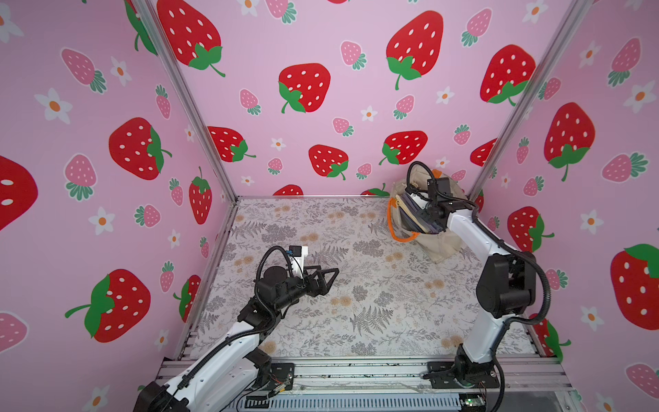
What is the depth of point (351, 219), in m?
1.16
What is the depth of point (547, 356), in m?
0.82
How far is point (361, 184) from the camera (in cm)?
122.2
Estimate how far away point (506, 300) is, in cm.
51.3
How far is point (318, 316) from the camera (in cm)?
87.5
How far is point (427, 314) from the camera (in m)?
0.88
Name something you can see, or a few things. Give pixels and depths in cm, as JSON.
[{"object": "aluminium front rail", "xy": [523, 385], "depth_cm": 74.5}]
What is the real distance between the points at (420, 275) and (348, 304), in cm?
30.8
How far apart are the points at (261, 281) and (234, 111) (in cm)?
68.8
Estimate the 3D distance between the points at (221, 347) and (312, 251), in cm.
56.9
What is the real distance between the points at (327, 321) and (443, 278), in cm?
47.0
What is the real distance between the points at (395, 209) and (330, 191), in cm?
39.3
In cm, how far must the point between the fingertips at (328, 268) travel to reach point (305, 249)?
10.9
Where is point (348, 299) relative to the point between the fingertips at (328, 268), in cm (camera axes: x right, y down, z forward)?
6.6, 13.9, 14.3
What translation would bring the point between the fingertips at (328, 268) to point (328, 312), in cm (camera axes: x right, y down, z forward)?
-0.5, 17.6, 11.4
